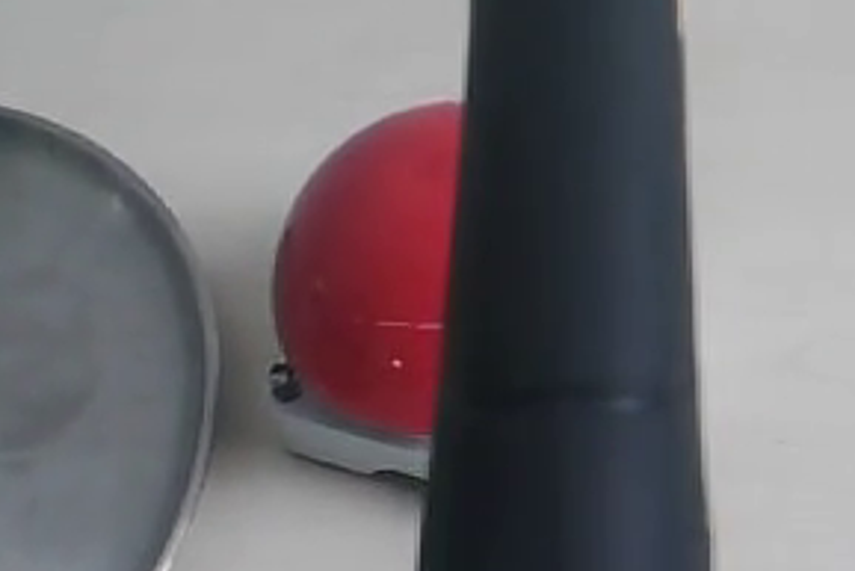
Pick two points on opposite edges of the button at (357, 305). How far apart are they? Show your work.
Real span ≈ 8.6 cm
Opposite edges: (344, 470), (373, 125)
Span in the image = √((373 − 344)² + (470 − 125)²) = 346 px
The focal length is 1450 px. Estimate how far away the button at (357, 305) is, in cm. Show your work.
Distance from the camera = focal length × real span / span in the image = 1450 × 8.6 / 346 = 36.0 cm
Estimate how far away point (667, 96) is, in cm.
11.2
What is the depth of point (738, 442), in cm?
36.3
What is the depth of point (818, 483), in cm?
35.4
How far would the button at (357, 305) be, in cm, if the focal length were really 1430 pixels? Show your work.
Distance from the camera = focal length × real span / span in the image = 1430 × 8.6 / 346 = 35.5 cm
